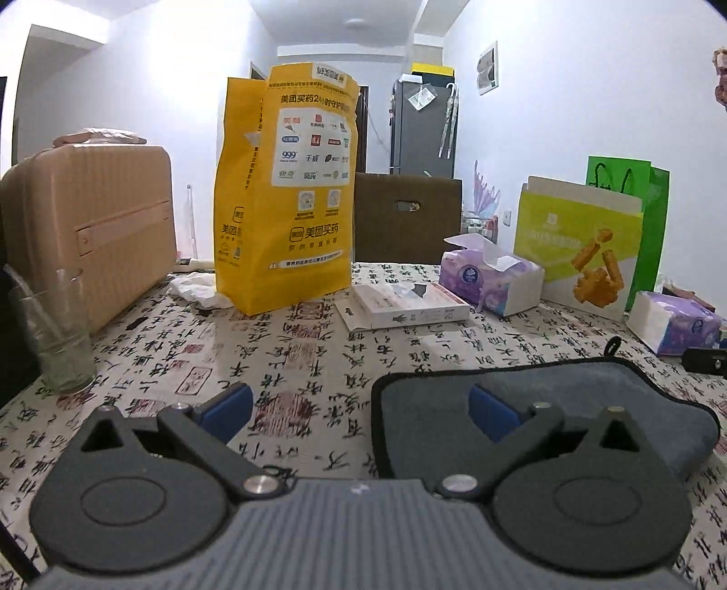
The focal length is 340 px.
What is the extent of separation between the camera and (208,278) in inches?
18.42

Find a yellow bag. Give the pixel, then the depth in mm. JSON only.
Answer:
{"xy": [291, 195], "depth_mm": 358}

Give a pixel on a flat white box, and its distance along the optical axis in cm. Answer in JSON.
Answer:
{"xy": [409, 307], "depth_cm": 38.9}

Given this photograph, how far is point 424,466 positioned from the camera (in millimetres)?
182

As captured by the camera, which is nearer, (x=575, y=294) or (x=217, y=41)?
(x=575, y=294)

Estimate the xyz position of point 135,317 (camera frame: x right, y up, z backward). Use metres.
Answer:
(-0.299, -0.020, -0.377)

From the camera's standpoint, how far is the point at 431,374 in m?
0.284

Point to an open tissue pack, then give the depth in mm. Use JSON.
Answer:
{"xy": [491, 277], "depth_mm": 422}

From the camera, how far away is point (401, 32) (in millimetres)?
2975

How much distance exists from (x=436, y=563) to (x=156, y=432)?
0.257 feet

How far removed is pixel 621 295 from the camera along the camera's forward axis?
1.321ft

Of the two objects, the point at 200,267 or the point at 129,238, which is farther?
the point at 200,267

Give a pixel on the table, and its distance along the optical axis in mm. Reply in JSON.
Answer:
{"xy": [318, 354], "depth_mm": 329}

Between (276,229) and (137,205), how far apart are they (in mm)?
224

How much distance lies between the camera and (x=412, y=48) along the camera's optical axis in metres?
2.899

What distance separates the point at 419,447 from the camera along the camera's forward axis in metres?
0.198

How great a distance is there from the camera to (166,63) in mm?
1912

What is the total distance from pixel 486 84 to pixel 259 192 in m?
2.249

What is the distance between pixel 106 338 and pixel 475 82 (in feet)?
8.868

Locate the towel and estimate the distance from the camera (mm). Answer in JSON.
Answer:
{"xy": [568, 395], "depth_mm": 245}

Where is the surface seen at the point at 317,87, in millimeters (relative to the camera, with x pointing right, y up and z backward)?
(-49, 238, -320)

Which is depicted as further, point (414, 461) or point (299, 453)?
point (299, 453)

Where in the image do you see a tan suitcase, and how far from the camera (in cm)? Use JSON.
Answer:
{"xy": [87, 236], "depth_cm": 28.2}
